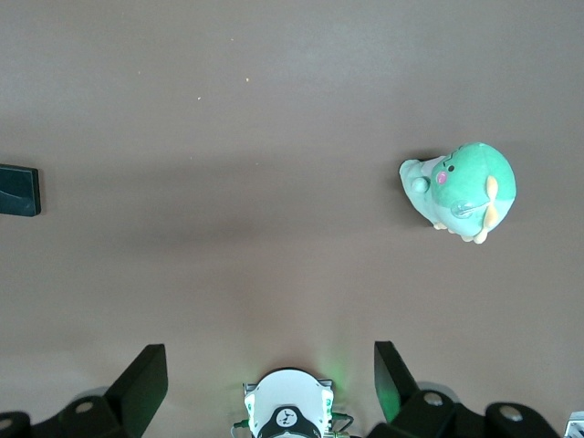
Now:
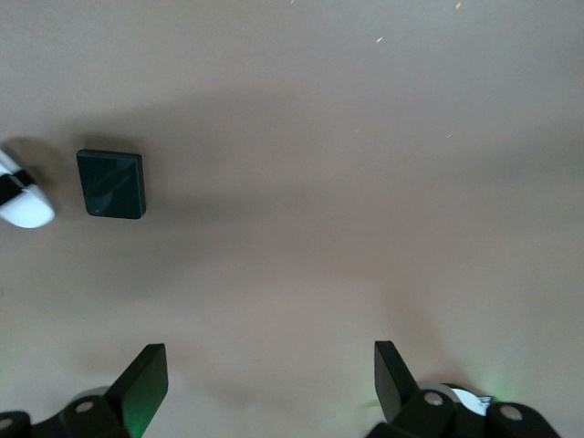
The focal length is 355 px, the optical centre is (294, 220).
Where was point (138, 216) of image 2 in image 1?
[32, 214]
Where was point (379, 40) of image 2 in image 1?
[198, 98]
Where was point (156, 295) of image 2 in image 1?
[49, 281]
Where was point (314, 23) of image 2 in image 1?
[154, 85]
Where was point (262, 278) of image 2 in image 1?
[132, 268]
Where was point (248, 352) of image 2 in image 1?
[126, 334]
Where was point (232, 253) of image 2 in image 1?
[108, 247]
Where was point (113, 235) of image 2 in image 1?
[15, 230]
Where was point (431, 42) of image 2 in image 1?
[233, 100]
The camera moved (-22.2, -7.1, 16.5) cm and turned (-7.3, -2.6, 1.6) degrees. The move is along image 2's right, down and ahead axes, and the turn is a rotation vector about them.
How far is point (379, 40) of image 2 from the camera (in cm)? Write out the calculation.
Same point in image 1: (198, 98)
Lens distortion: small
Without the rotation = (198, 98) rotated by (7.3, 2.6, -1.6) degrees = (206, 49)
Shift in x = 206 − 379 = -173 px
Pixels from centre = 206 − 294 = -88 px
Depth = (focal length × move right − pixels from centre × move ahead) / shift = (355 × (-22.2) − (-88) × 16.5) / (-173) = (-7881 − (-1452)) / (-173) = -6429 / (-173) = 37.2 cm
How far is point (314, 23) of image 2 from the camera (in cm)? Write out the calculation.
Same point in image 1: (154, 85)
Lens distortion: small
Without the rotation = (154, 85) rotated by (7.3, 2.6, -1.6) degrees = (160, 37)
Shift in x = 160 − 314 = -154 px
Pixels from centre = 160 − 294 = -134 px
Depth = (focal length × move right − pixels from centre × move ahead) / shift = (355 × (-22.2) − (-134) × 16.5) / (-154) = (-7881 − (-2211)) / (-154) = -5670 / (-154) = 36.8 cm
